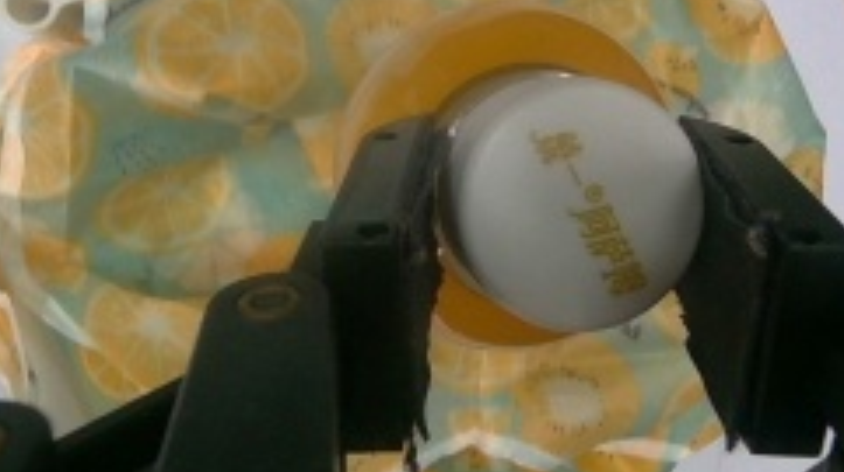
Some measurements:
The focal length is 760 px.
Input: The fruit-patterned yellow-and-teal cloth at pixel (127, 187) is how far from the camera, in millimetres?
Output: Close to 253 millimetres.
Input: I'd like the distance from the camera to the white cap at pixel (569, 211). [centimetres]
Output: 9.0 centimetres.
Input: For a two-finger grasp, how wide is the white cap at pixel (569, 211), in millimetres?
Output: 31 millimetres
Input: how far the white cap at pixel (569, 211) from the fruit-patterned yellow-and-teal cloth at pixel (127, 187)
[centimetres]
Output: Roughly 20.7 centimetres.
